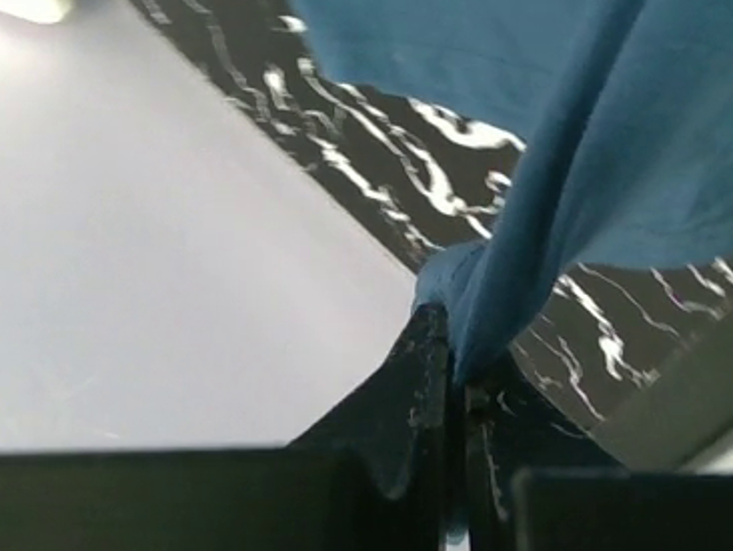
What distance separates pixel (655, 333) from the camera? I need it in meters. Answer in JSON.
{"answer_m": 0.305}
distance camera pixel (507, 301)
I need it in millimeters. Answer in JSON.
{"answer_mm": 135}
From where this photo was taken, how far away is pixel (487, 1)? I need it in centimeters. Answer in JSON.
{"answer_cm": 27.9}
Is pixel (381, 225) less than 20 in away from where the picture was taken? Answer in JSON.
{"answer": true}
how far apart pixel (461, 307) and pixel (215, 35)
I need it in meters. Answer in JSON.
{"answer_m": 0.323}
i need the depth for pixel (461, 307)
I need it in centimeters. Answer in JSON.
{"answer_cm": 13.6}
